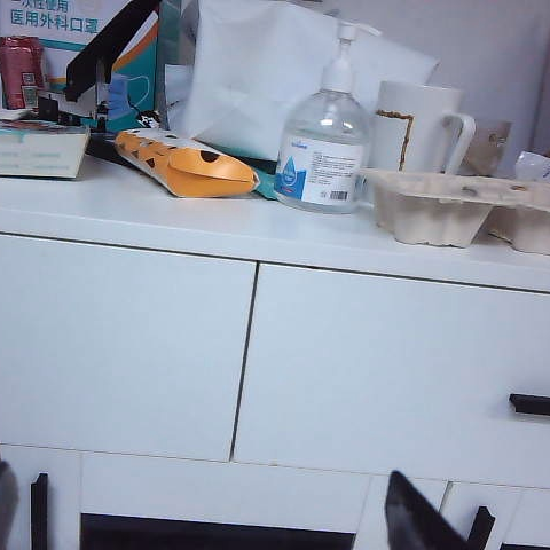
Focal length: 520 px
> Forward gap along the approach axis between gripper tips and the bottle at (325, 140) (centimetres)? Round it.
40 cm.
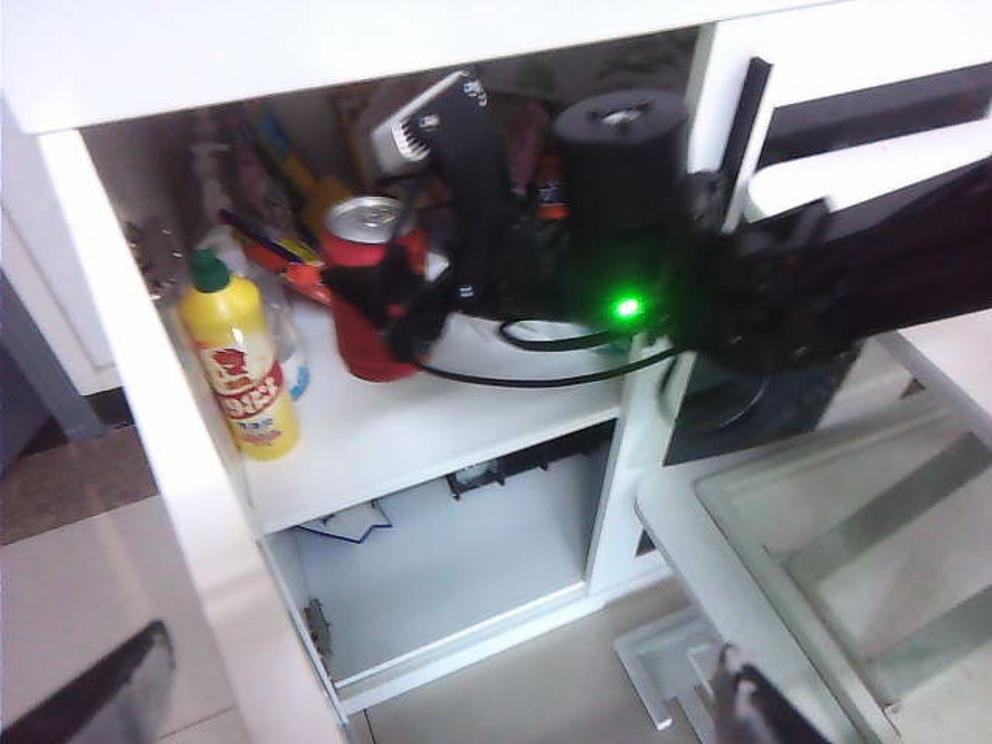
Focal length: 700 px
> Forward gap along the approach axis between gripper tips and the can at (360, 225) (centimetres)? Round it.
35 cm.
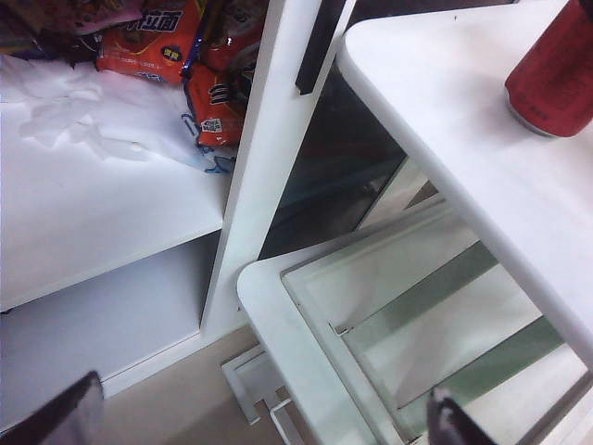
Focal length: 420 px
> Forward gap along the approach axis between gripper tips and the small red beverage can (centimetres)? Round it.
23 cm.
